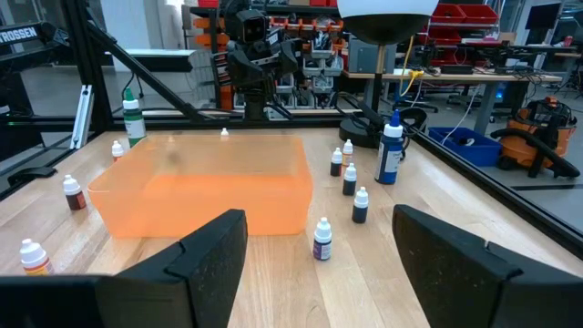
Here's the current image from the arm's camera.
Q1. The white cap at [322, 233] doesn't move. Which direction in the frame, up or down, does the orange tray at [185, 177] have to travel to reach it?
A1. down

Q2. If the orange tray at [185, 177] were picked up and set down at the white cap at [322, 233], which way would it have moved across the image: left or right?
A2. right

Q3. Relative to where the orange tray at [185, 177] is, is the white cap at [322, 233] closer to the lens or farther from it?
A3. closer

